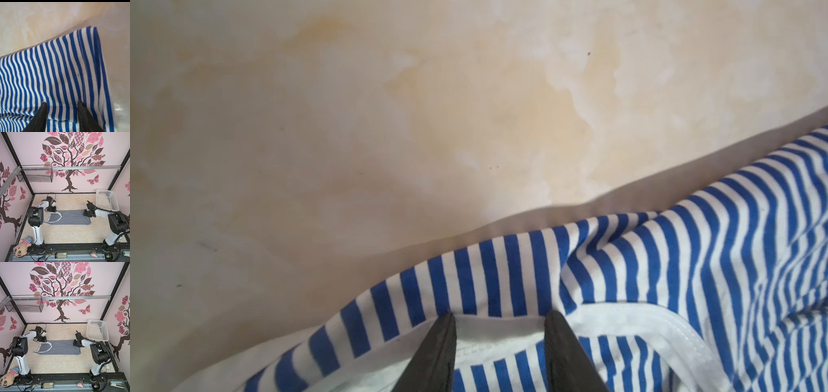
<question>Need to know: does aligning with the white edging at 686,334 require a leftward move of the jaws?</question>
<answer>No</answer>
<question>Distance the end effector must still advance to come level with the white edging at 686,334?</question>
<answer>1.4 cm</answer>
